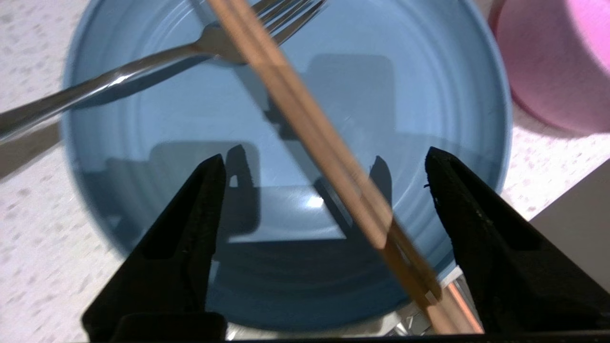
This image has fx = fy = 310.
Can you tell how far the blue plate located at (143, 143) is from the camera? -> About 0.146 metres from the camera.
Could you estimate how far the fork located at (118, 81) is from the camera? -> I'd say 0.143 metres.
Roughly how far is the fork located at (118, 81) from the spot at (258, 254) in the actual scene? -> That's roughly 0.104 metres.
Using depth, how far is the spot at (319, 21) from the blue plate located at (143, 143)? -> Looks like 0.112 metres.
